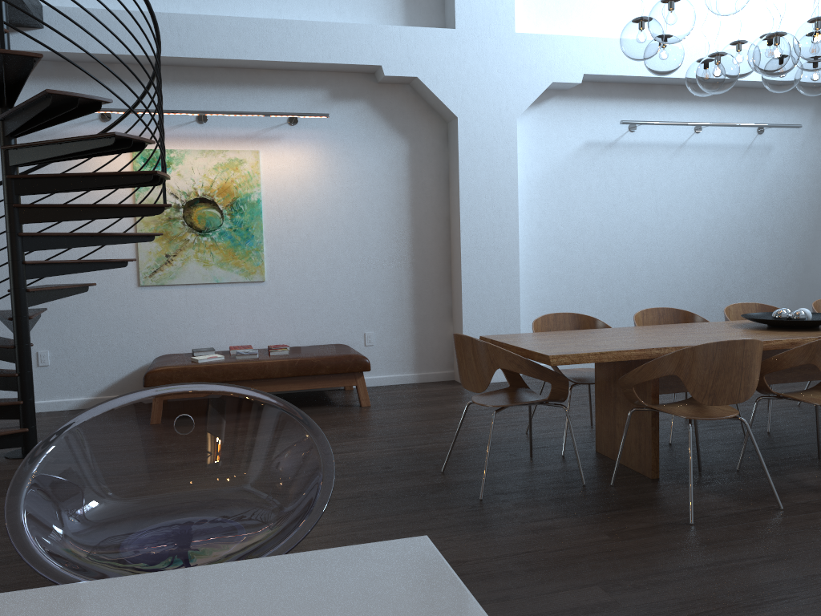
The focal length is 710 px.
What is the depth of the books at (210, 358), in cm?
587.4
